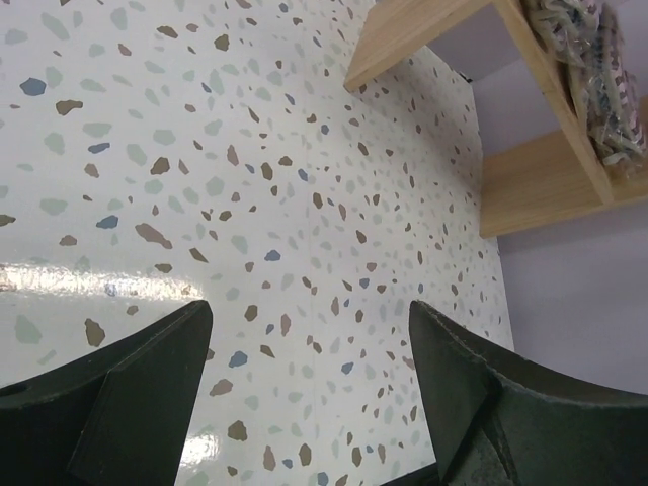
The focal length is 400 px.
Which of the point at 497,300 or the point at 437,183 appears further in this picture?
the point at 497,300

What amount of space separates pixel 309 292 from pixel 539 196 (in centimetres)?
49.3

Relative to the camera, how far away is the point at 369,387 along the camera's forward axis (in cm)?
43.9

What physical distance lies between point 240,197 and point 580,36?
40.9cm

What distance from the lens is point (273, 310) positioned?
0.371m

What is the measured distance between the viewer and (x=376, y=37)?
1.766 ft

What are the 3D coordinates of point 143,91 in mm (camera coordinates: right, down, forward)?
(-156, -129, 326)

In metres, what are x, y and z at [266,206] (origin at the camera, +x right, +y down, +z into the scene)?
(-0.063, -0.040, 0.392)

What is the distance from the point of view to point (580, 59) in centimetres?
43.8

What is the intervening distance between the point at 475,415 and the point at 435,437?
0.037m

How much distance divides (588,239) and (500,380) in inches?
30.14

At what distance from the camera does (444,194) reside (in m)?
0.671

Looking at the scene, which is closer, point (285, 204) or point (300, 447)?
point (300, 447)

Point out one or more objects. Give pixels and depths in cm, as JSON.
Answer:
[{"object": "table", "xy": [304, 203], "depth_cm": 43.1}]

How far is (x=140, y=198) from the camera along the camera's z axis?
0.305 meters

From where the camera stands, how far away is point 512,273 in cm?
79.0

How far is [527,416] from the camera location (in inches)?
2.52

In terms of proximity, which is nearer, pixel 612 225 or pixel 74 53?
pixel 74 53
